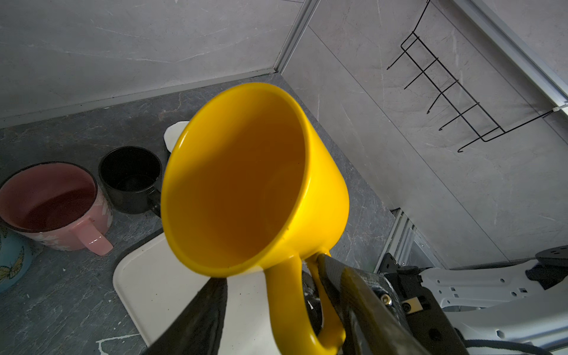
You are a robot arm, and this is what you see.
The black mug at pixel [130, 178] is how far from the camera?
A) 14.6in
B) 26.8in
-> A) 14.6in
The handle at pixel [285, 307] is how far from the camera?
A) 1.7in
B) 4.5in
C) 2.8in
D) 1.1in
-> C) 2.8in
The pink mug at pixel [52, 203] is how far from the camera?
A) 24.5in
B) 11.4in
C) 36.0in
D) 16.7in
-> B) 11.4in
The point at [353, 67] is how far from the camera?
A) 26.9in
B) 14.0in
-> A) 26.9in
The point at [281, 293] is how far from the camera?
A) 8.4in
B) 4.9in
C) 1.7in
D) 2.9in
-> D) 2.9in
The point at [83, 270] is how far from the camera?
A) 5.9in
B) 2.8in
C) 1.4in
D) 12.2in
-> D) 12.2in
